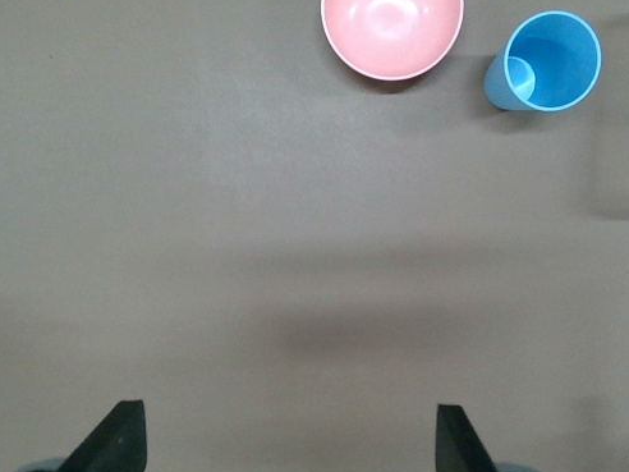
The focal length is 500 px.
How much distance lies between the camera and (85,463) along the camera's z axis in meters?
0.117

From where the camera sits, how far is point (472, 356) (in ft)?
1.828

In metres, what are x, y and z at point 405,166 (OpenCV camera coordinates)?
(0.099, -0.075, 0.534)

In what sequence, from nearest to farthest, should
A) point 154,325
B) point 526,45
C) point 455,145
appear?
point 526,45, point 455,145, point 154,325

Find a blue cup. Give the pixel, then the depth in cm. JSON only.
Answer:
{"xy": [549, 63], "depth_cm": 48.1}

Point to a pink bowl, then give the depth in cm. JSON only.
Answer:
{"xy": [393, 5], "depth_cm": 50.0}

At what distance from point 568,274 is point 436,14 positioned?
1.028 feet

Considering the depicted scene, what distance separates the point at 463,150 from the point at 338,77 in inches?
6.13

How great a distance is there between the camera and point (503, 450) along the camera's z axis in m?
0.570

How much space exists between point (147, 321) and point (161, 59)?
290mm

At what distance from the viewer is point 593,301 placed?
544 mm

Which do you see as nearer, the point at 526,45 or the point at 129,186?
the point at 526,45

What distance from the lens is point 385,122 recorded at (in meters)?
0.529

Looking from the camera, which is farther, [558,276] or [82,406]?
[82,406]

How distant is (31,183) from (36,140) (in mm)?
48

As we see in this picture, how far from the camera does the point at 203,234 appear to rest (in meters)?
0.552

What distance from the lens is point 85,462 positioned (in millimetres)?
117

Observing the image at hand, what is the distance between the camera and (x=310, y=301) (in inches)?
21.91

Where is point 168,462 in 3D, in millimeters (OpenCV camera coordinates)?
(-173, 268, 588)
